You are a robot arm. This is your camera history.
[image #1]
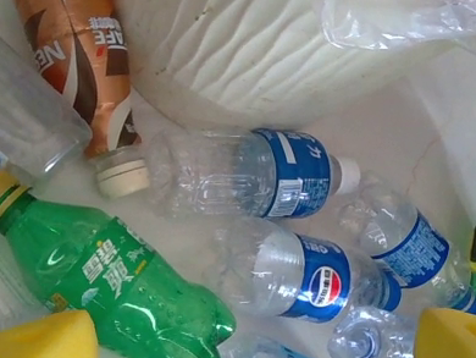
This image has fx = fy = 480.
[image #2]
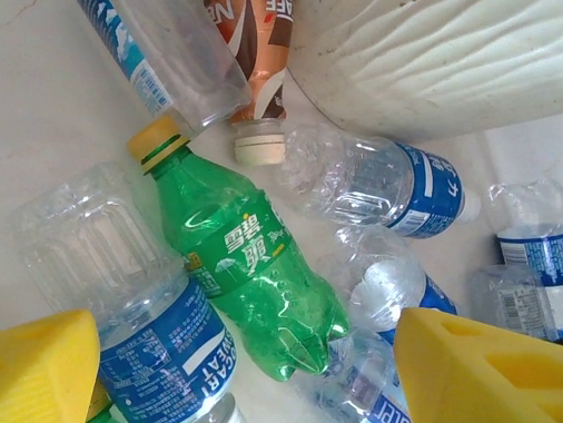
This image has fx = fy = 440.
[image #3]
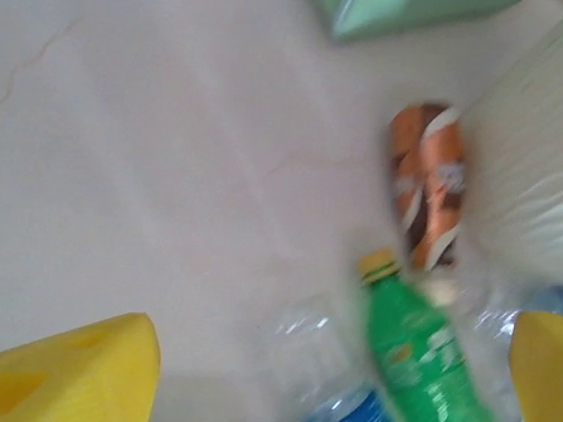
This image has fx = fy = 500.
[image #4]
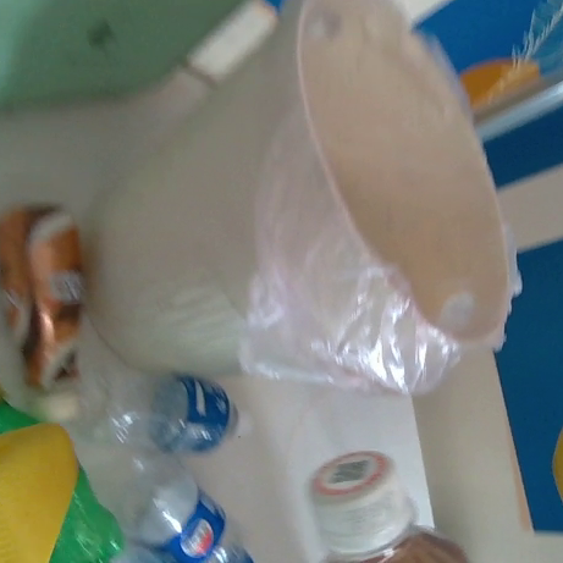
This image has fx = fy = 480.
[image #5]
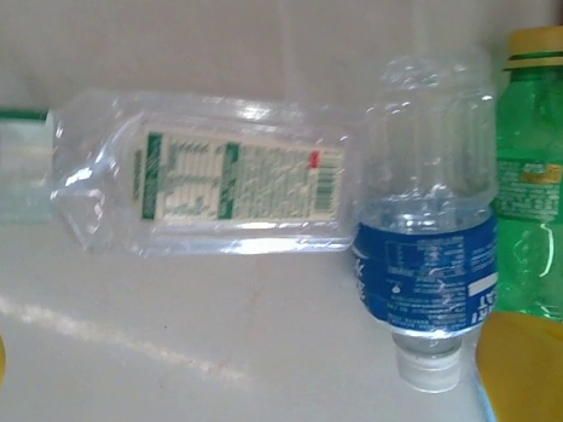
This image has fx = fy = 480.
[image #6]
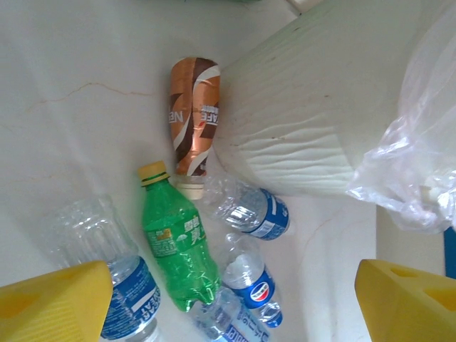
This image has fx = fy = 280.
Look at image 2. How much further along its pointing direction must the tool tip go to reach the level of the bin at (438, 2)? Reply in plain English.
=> About 16.0 cm along the axis.
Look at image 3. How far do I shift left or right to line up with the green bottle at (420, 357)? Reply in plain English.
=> 6.1 cm to the right or so.
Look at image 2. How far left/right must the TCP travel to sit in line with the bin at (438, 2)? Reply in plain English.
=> For the bin at (438, 2): 9.6 cm to the right.
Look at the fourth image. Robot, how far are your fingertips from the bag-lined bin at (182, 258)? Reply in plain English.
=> Around 24.0 cm, I'd say.
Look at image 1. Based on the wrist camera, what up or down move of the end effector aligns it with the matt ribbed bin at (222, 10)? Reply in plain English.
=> Just 3.2 cm up.
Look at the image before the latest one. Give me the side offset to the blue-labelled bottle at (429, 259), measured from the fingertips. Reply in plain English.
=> 8.1 cm to the right to line up with the blue-labelled bottle at (429, 259).
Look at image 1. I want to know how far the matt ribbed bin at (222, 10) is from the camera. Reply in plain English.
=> 25.0 cm from the camera.
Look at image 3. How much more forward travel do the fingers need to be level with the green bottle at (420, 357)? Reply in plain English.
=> The green bottle at (420, 357): 17.1 cm.
